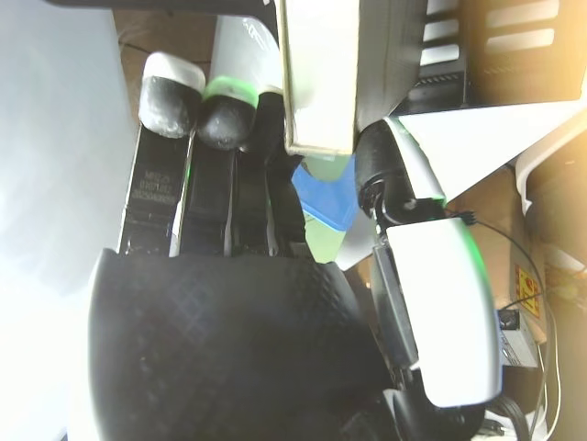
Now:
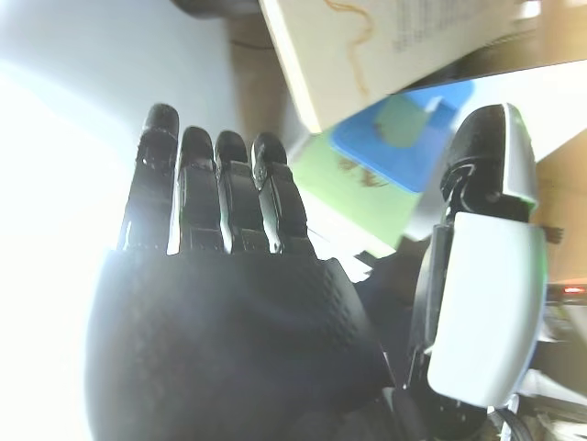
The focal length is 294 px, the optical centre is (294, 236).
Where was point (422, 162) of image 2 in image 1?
[346, 198]
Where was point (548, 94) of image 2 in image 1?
[462, 136]
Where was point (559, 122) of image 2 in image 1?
[471, 163]
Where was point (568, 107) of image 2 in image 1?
[478, 150]
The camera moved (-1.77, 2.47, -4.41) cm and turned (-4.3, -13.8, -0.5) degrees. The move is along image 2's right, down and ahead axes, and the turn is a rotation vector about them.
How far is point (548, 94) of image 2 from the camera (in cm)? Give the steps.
Match in image 1: (462, 136)
Lens distortion: too large to triangulate
Depth by eye ≈ 33.8 cm
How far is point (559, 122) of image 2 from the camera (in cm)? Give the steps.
Match in image 1: (471, 163)
Lens distortion: too large to triangulate
Depth by eye ≈ 35.4 cm
